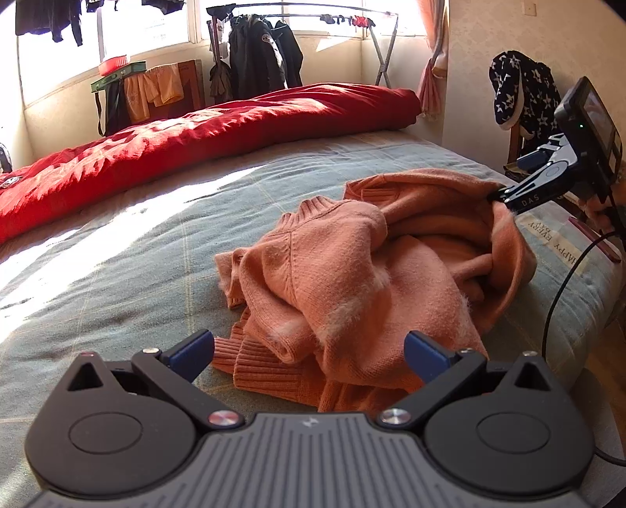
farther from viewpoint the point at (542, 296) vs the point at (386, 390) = point at (542, 296)
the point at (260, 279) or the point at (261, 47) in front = point at (260, 279)
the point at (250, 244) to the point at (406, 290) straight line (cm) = 23.9
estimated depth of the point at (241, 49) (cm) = 130.9
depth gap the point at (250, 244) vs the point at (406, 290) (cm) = 18.3
